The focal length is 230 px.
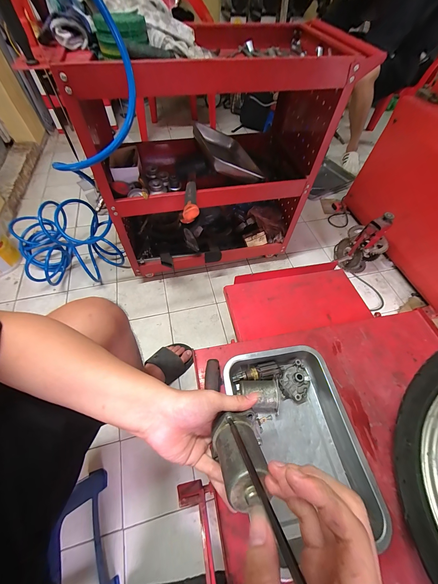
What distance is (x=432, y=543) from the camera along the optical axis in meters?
0.320

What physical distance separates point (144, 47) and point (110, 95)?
11.1 cm

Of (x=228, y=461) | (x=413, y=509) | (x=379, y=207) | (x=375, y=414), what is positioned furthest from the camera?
(x=379, y=207)

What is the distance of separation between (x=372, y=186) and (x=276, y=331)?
3.431 feet

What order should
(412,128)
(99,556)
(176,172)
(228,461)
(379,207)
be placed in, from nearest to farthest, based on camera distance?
(228,461) < (99,556) < (176,172) < (412,128) < (379,207)

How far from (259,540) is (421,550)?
0.364m

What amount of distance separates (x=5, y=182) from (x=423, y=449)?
72.46 inches

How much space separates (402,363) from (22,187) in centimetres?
185.2

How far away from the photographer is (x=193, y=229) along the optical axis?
997mm

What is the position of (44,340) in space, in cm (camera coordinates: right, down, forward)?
(-21.0, 5.8, 27.8)

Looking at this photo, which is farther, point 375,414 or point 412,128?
point 412,128

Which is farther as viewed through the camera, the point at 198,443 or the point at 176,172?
the point at 176,172

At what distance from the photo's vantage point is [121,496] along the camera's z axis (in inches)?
24.57

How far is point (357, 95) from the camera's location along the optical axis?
123.6cm

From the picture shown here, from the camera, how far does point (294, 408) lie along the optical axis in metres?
0.465

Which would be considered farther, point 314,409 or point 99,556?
point 99,556

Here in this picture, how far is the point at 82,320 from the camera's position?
0.344 meters

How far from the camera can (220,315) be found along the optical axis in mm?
931

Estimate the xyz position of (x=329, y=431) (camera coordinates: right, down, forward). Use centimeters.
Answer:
(20.7, 26.0, 43.4)

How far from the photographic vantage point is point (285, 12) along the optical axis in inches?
64.87

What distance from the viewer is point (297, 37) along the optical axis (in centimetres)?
71.5

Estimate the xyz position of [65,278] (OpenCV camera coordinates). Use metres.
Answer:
(-0.667, -0.057, 1.006)

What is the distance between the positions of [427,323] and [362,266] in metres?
0.556
